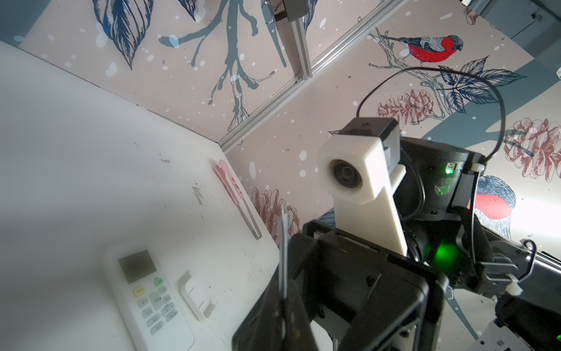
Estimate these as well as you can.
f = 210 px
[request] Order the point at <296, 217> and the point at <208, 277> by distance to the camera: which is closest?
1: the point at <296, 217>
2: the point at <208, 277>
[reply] 2
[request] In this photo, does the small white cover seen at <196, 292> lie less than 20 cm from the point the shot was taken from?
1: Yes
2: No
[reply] 2
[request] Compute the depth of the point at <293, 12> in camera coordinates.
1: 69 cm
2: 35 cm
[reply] 2
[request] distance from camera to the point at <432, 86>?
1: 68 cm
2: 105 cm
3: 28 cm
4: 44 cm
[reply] 1
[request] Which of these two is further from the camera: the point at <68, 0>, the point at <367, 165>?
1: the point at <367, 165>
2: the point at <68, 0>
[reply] 2
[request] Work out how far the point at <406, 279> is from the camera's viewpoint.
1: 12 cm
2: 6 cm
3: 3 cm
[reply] 1
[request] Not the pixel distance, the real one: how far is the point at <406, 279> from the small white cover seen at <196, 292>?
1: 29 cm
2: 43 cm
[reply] 1
